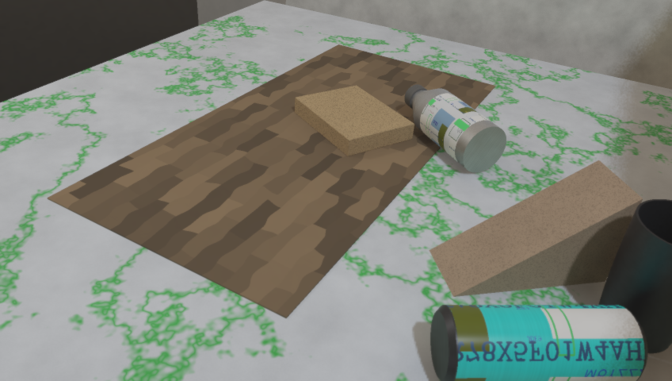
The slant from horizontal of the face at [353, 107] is 0 deg.
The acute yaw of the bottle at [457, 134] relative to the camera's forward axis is 27 deg.
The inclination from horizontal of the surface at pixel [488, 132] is 90 deg.
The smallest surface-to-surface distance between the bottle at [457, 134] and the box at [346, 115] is 0.2 inches.
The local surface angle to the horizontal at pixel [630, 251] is 90 deg.
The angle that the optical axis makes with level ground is 34 deg.
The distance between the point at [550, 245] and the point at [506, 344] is 4.8 inches.
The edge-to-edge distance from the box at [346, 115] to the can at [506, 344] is 10.5 inches.
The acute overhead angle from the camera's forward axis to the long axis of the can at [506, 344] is 84 deg.
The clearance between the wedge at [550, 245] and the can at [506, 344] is 1.9 inches.
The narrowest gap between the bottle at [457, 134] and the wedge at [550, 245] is 4.5 inches.
